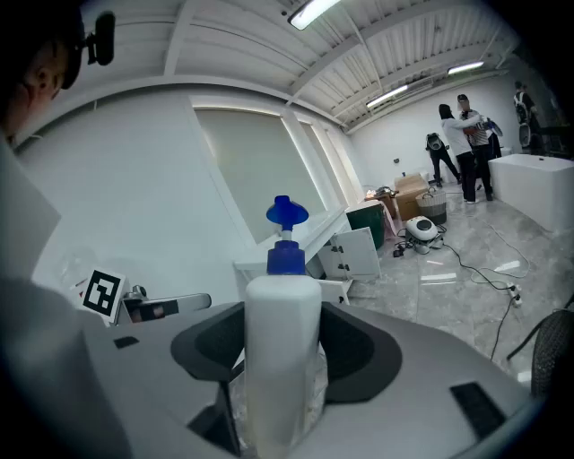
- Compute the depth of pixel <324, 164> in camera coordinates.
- I'd say 2.452 m.
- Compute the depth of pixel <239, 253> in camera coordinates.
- I'd say 0.997 m.
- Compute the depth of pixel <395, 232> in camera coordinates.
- I'd say 1.534 m.
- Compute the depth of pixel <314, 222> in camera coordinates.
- I'd say 1.282 m.
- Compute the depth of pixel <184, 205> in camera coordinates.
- I'd say 0.779 m.
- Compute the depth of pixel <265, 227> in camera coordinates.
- I'd say 1.330 m.
